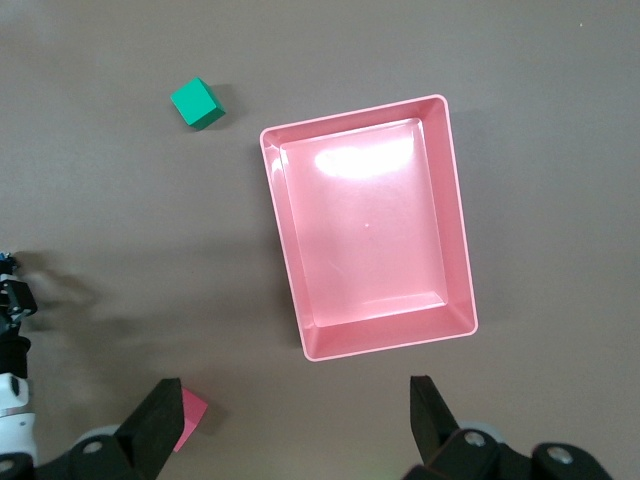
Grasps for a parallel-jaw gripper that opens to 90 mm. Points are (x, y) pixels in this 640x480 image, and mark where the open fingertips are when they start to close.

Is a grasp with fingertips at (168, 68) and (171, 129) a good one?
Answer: No

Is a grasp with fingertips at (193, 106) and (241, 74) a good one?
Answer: No

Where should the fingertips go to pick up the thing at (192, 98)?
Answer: [[181, 123], [223, 91]]

